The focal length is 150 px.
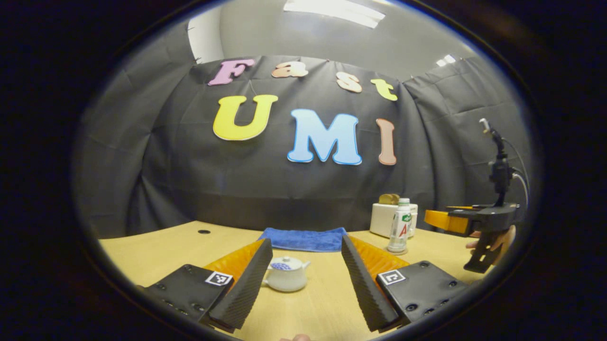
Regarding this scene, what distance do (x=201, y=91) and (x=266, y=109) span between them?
54.2cm

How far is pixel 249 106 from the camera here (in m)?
0.747

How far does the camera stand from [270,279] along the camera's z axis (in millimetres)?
222

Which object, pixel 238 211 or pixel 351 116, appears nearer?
pixel 238 211

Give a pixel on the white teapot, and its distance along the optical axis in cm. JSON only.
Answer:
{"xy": [287, 275], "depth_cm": 22.0}

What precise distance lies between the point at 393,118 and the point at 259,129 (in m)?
0.910

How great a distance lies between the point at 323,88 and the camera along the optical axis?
83.9 centimetres

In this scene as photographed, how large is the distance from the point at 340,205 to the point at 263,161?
44.1cm

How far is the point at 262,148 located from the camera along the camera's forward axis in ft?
2.327

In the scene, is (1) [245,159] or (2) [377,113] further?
(2) [377,113]

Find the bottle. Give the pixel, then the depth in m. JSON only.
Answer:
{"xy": [399, 226], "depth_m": 0.397}

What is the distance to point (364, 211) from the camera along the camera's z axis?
2.356 ft

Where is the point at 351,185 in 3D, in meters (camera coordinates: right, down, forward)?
(0.239, 0.067, 0.726)

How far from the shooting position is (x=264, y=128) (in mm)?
728

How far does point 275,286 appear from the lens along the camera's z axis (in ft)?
0.696

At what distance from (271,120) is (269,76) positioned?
1.532ft

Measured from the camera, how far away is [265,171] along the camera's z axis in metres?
0.690

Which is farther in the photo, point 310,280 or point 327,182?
point 327,182

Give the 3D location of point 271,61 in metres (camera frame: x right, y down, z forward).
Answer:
(-0.254, -1.023, 0.869)
